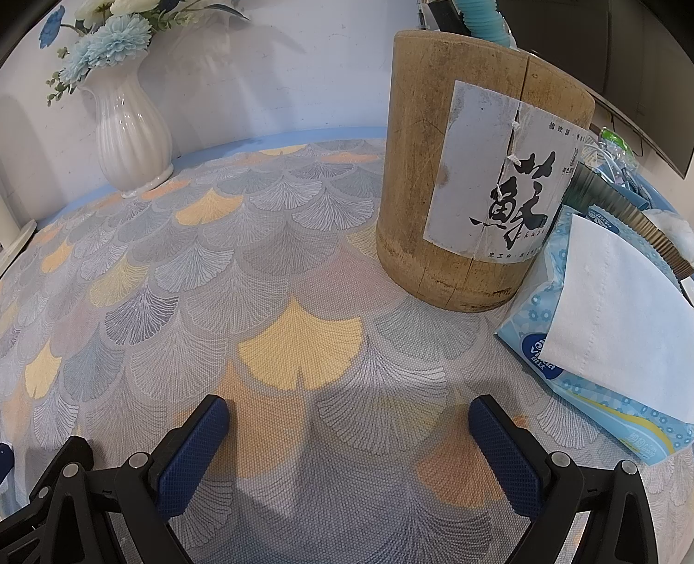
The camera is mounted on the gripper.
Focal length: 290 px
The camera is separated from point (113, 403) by 9 cm.
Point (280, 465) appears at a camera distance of 9 cm.
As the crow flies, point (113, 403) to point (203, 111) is 36 cm.
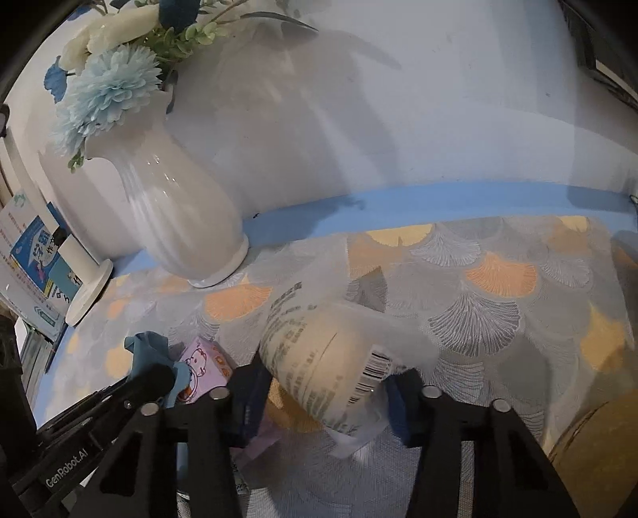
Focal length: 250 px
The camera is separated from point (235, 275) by 20 cm.
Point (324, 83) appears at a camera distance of 17 cm.
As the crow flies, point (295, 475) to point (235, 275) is 16 cm.
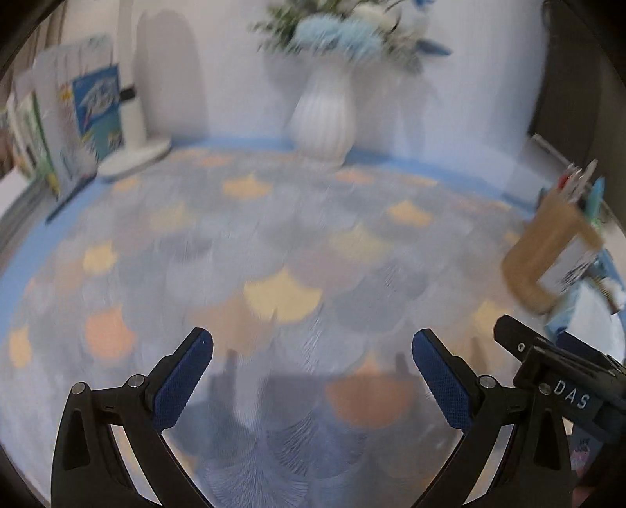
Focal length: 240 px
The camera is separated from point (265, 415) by 12 cm.
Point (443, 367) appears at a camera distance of 7 cm.
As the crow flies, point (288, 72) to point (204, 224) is 30 cm.
